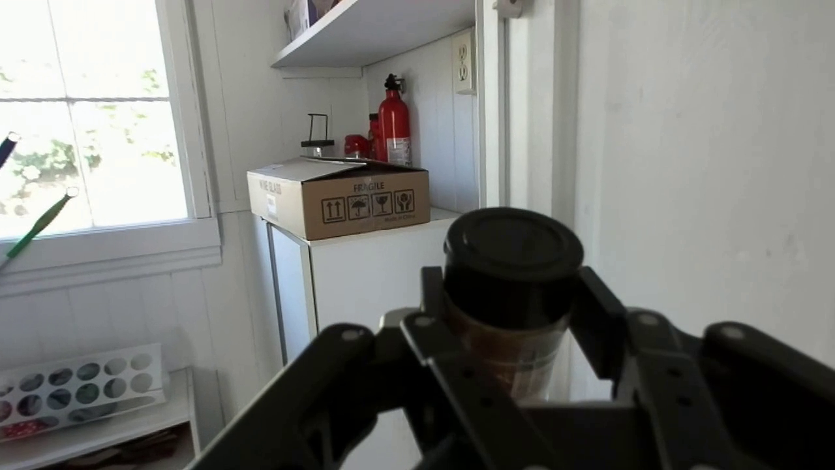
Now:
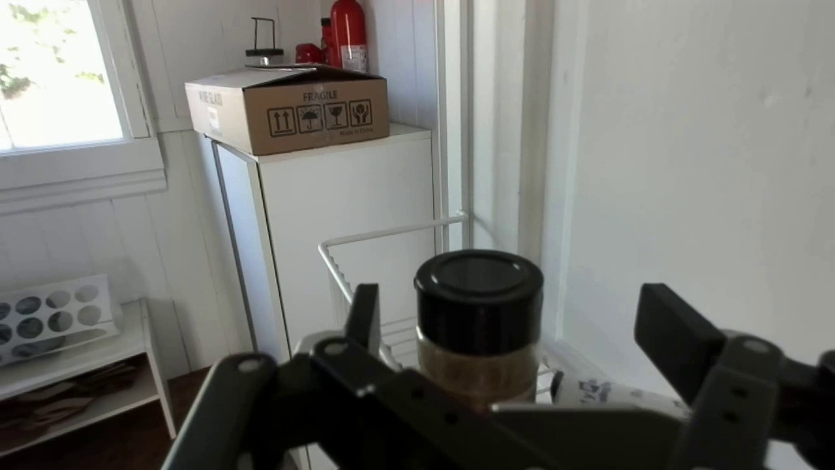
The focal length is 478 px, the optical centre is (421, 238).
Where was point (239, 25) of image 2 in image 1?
[296, 120]
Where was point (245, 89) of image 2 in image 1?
[304, 182]
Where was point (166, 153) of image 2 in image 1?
[223, 231]
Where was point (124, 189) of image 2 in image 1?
[183, 264]
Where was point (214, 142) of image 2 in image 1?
[269, 224]
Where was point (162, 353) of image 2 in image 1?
[202, 422]
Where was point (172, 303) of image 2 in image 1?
[216, 373]
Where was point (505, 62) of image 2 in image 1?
[536, 191]
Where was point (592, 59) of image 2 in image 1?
[607, 200]
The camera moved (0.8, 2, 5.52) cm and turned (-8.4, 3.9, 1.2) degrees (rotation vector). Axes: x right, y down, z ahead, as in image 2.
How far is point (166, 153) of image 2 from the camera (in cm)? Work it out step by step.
In image 1: (223, 231)
Lens distortion: small
With the camera's turn undone = (223, 231) rotated by (8.4, -3.9, -1.2) degrees = (180, 164)
Disparity in x = 180 - 166 = 14 px
Pixels from centre = 180 - 421 = -241 px
Depth = (focal length * move right - pixels from centre * move ahead) / disparity = (478 * 0.8 - (-241) * 5.52) / 14 = (382.4 - (-1330.32)) / 14 = 1712.72 / 14 = 122.3 cm
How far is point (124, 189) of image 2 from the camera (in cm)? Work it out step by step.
In image 1: (183, 264)
Lens distortion: small
With the camera's turn undone = (183, 264) rotated by (8.4, -3.9, -1.2) degrees = (140, 199)
Disparity in x = 140 - 124 = 16 px
Pixels from centre = 140 - 421 = -281 px
Depth = (focal length * move right - pixels from centre * move ahead) / disparity = (478 * 0.8 - (-281) * 5.52) / 16 = (382.4 - (-1551.12)) / 16 = 1933.52 / 16 = 120.8 cm
